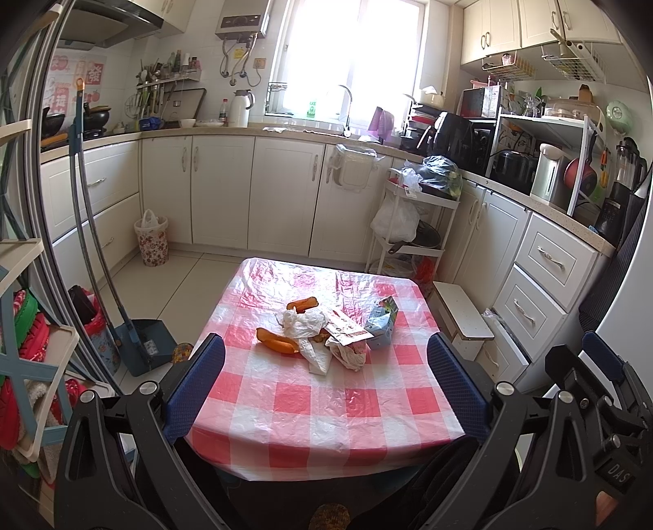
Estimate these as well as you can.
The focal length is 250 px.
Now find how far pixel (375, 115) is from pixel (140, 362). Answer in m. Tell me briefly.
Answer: Pixel (140, 362) and pixel (375, 115) sit about 1.84 meters from each other.
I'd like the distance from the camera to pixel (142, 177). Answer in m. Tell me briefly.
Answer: The depth of pixel (142, 177) is 1.19 meters.
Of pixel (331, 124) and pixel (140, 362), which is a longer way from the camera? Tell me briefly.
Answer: Depth comparison of pixel (331, 124) and pixel (140, 362): the farther is pixel (331, 124).
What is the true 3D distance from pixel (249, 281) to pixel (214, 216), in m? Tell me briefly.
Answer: The distance of pixel (249, 281) from pixel (214, 216) is about 0.96 meters.
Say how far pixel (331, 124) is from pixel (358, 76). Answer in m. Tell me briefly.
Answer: A string stretched from pixel (331, 124) to pixel (358, 76) would measure 0.47 meters.
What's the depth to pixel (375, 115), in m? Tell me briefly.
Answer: Pixel (375, 115) sits 1.43 meters from the camera.
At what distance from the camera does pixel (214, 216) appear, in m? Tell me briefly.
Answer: Pixel (214, 216) appears at a camera distance of 1.37 meters.
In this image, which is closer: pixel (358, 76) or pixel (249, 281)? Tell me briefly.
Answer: Of pixel (358, 76) and pixel (249, 281), the camera is closer to pixel (249, 281).
